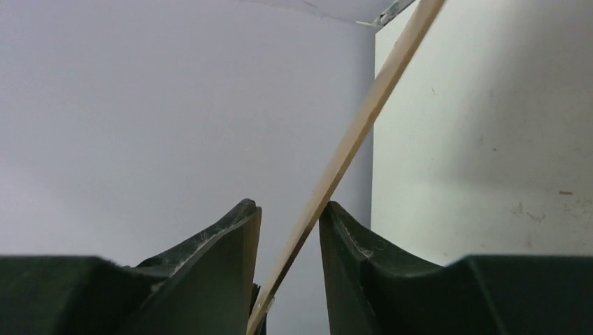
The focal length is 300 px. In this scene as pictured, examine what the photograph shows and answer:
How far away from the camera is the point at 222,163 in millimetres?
638

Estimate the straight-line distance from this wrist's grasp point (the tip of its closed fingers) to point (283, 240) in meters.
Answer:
0.543

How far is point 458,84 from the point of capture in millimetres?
457

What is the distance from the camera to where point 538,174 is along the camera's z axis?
1.109ft

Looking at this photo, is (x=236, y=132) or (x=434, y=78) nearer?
(x=434, y=78)

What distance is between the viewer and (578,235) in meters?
0.300

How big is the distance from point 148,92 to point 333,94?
0.398 m

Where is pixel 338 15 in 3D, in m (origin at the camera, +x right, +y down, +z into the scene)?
(0.103, -0.356, 0.705)

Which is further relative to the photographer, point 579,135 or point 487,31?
point 487,31

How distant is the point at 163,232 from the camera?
603mm

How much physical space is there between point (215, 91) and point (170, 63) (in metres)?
0.104

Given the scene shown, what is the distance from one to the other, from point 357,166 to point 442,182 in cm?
25.4

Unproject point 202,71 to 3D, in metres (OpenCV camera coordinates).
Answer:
(-0.191, -0.199, 0.630)

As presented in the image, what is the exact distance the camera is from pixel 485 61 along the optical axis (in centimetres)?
41.2

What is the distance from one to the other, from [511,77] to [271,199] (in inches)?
18.54

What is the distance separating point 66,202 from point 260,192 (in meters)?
0.366

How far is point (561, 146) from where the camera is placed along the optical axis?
317 millimetres

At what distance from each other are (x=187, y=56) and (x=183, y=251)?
626mm

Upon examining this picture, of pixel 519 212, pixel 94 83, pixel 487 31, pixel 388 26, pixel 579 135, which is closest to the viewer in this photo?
pixel 579 135

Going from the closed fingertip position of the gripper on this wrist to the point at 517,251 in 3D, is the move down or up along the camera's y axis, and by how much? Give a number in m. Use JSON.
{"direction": "down", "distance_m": 0.082}

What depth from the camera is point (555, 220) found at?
0.320 metres

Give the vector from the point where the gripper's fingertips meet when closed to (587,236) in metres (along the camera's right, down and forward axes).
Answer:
(0.289, 0.050, 0.143)

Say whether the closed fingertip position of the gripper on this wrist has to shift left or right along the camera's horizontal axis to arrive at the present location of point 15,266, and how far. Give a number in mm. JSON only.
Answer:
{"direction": "left", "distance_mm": 27}

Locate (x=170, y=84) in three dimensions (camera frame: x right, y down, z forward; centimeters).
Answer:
(-25.1, -16.8, 61.2)

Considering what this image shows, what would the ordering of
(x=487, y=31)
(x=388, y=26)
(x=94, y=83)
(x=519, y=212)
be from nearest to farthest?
1. (x=519, y=212)
2. (x=487, y=31)
3. (x=94, y=83)
4. (x=388, y=26)

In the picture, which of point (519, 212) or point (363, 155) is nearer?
point (519, 212)

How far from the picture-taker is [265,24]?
2.199 ft
